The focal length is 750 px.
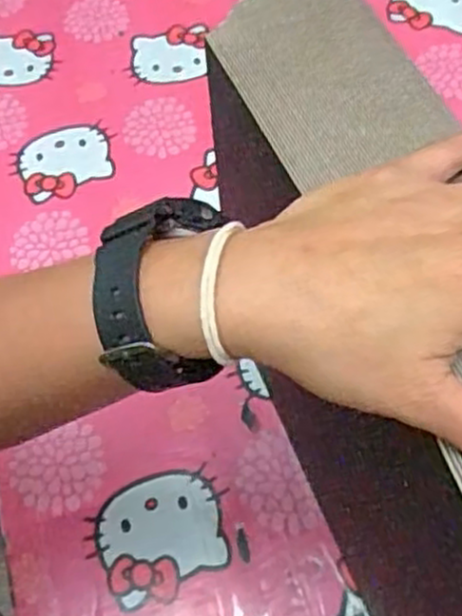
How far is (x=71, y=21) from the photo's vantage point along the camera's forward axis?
70.3cm

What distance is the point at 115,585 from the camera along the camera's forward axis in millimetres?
468

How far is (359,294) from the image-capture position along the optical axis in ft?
0.757

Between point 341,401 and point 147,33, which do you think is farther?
point 147,33

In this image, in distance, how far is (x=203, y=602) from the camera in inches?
18.11

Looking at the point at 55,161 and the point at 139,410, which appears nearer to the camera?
the point at 139,410

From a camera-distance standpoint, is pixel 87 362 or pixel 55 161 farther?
pixel 55 161

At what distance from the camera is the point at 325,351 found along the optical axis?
0.751 ft

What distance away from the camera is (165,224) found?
26.7 cm

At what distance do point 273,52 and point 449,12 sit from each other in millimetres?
451

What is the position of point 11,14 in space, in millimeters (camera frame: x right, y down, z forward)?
(-213, -285, 710)

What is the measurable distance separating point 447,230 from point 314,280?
0.050 meters

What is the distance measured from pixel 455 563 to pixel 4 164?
45.9 centimetres

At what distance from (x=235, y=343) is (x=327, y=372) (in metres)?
0.030

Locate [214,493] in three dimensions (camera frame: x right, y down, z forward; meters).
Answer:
(-0.011, 0.119, 0.491)

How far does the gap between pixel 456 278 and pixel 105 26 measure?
569 mm

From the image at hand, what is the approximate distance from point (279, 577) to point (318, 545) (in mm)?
31

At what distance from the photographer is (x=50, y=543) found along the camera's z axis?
0.481m

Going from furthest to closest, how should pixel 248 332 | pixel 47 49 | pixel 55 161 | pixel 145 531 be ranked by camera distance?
pixel 47 49 > pixel 55 161 > pixel 145 531 > pixel 248 332

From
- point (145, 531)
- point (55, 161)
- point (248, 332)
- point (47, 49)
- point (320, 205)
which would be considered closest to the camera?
point (248, 332)

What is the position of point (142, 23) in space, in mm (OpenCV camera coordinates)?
(-86, -275, 708)

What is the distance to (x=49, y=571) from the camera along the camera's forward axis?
473mm

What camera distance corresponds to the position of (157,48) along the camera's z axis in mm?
693
